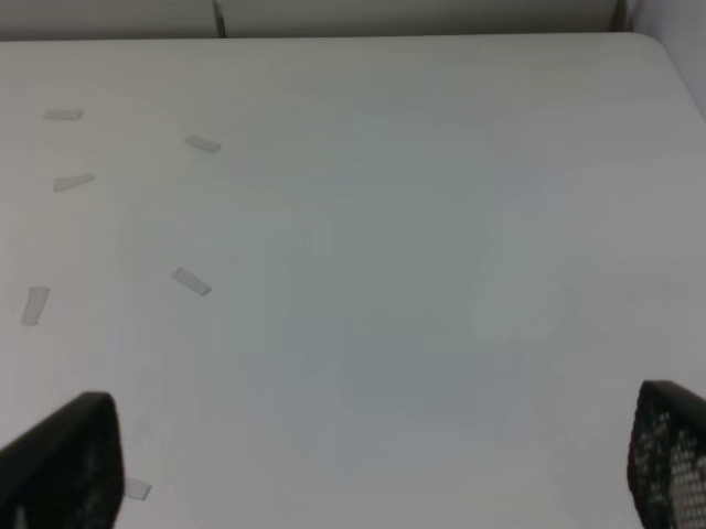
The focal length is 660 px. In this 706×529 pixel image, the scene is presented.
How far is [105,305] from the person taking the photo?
465 millimetres

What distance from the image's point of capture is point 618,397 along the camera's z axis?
0.410 metres

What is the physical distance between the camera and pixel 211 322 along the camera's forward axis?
1.483ft

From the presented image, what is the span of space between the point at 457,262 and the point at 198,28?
1.360ft

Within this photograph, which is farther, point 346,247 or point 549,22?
point 549,22

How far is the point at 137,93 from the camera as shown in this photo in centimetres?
63.8

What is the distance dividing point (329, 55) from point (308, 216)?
0.234 meters

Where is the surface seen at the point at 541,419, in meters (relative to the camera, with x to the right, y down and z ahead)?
(0.114, 0.090, 0.401)

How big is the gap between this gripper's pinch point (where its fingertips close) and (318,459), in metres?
0.280

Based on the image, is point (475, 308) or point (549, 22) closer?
point (475, 308)

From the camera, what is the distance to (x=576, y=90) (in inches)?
24.59

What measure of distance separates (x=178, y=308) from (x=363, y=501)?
0.186 meters

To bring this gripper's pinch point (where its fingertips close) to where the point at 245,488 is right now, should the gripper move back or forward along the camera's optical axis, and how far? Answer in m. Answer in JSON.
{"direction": "forward", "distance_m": 0.257}

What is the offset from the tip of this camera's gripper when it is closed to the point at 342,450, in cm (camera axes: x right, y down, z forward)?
(-0.9, 7.6, 27.0)

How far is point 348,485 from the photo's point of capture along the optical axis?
0.376 metres

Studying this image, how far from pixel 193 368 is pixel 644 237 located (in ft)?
1.111

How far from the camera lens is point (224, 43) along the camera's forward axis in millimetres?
695

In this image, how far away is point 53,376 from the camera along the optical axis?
42.8 centimetres

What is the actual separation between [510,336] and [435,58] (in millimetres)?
341

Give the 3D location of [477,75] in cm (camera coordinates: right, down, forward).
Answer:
(12.2, -18.7, 64.6)

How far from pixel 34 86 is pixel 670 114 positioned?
0.593 m

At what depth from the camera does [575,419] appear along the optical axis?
400 mm

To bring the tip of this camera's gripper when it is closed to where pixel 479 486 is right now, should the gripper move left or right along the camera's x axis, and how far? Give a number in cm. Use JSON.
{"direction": "right", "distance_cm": 6.7}

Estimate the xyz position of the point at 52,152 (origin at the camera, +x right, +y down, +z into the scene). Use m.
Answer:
(-0.258, -0.100, 0.581)
